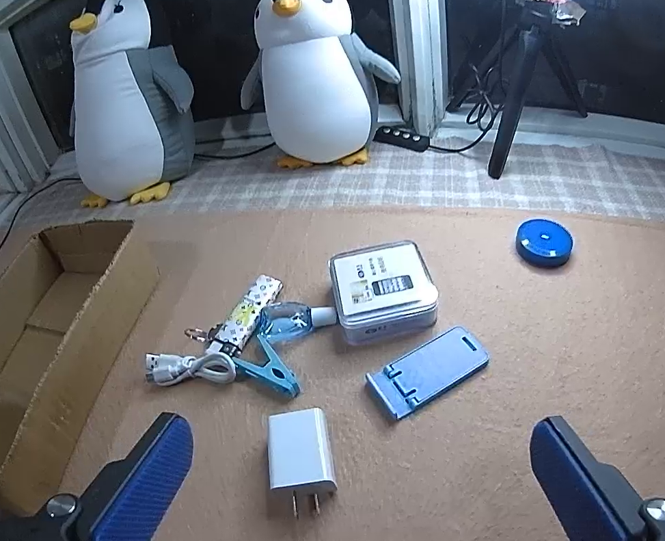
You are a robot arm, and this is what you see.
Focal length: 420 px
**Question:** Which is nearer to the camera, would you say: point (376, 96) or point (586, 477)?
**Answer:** point (586, 477)

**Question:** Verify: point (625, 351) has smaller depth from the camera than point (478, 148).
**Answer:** Yes

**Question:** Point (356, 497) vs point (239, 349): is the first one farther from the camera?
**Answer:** No

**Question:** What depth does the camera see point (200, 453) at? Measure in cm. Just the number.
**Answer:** 25.0

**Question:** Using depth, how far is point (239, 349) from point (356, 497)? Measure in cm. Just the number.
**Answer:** 13.8

